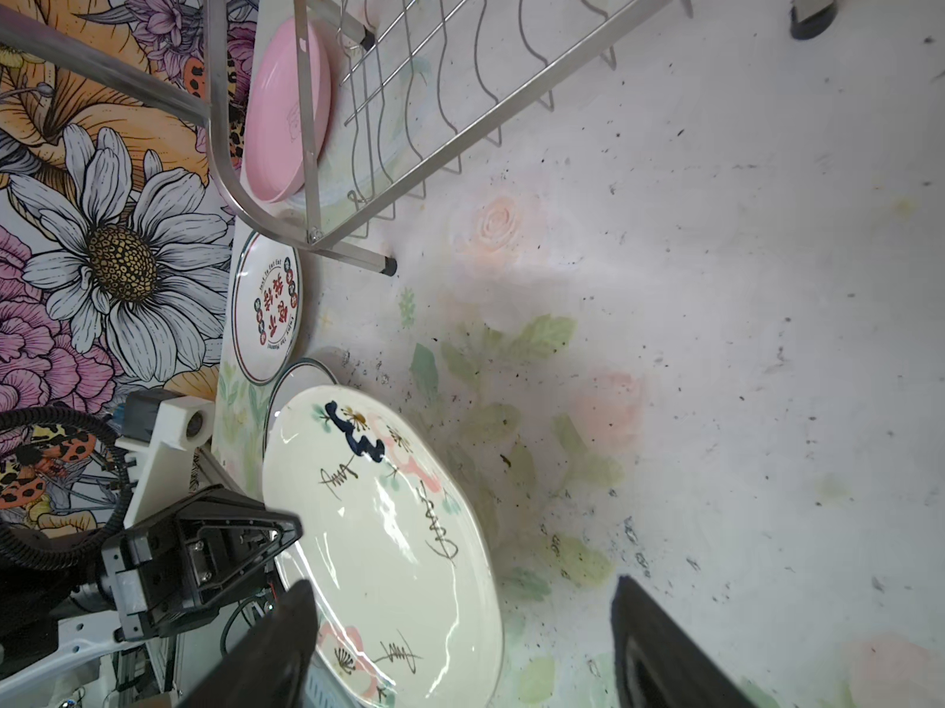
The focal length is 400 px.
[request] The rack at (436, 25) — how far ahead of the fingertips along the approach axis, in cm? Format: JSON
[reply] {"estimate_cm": 37.6}
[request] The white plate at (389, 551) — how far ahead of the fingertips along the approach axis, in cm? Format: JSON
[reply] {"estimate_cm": 10.6}
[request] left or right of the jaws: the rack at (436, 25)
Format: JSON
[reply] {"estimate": "left"}
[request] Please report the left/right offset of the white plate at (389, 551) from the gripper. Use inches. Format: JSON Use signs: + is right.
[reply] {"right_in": -1.6}
